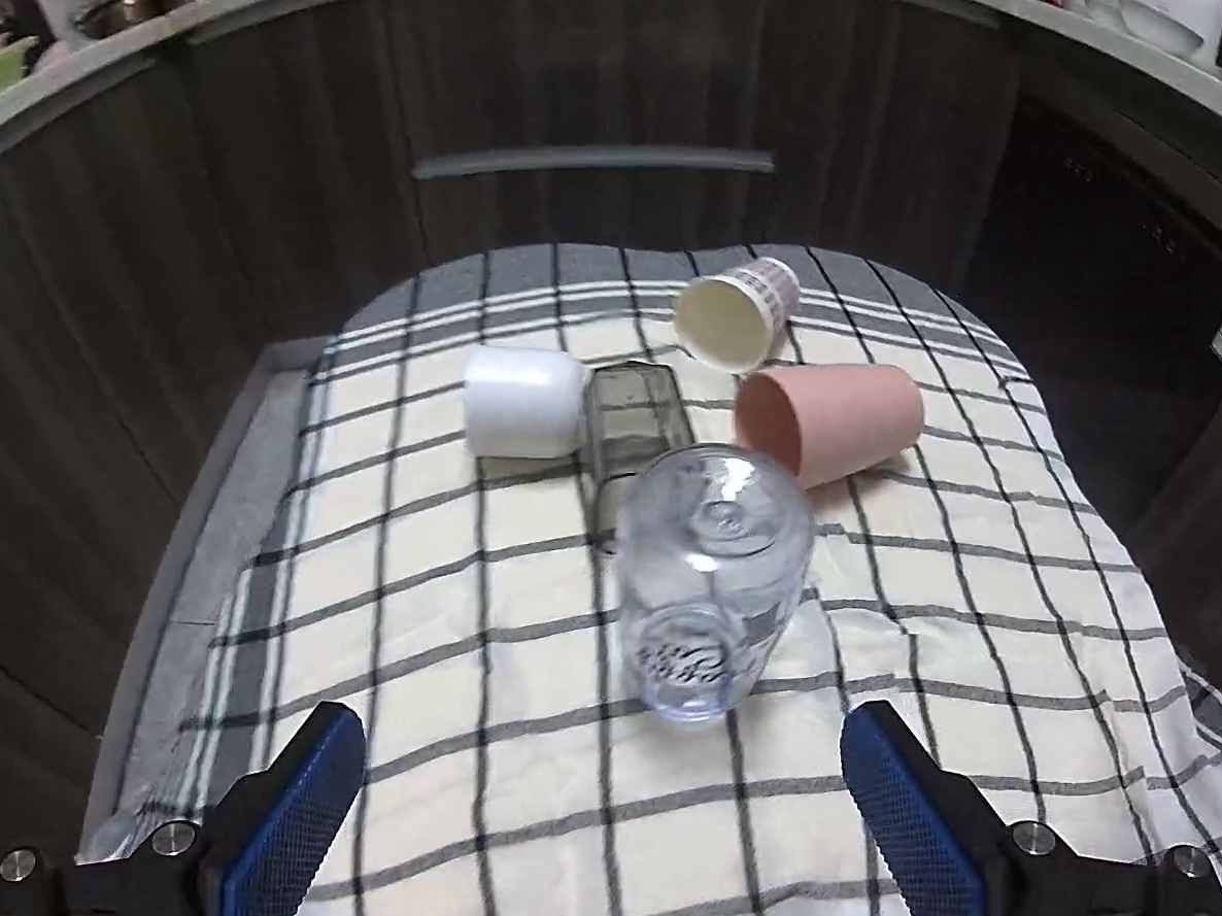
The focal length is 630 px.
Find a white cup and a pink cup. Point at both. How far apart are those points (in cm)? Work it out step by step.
White cup: at (520, 400), depth ≈ 34.5 cm
Pink cup: at (824, 423), depth ≈ 32.4 cm
Difference in the image plane ≈ 16.6 cm
Depth difference = 34.5 - 32.4 = 2.1 cm
Total distance = sqrt(difference in the image plane^2 + depth difference^2) = sqrt(16.6^2 + 2.1^2) = 16.7 cm
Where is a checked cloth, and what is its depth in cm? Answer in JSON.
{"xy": [567, 902], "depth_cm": 23.7}
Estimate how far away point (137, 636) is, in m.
0.756
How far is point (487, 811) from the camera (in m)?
0.262
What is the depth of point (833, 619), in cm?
31.8
